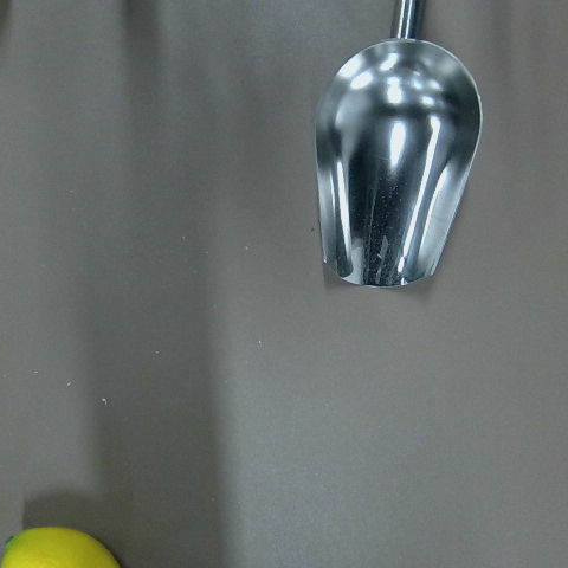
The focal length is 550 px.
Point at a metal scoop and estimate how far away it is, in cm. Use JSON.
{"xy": [398, 129], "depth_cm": 32.3}
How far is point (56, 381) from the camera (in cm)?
37.4
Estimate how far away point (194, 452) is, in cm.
36.9
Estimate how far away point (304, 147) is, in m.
0.361
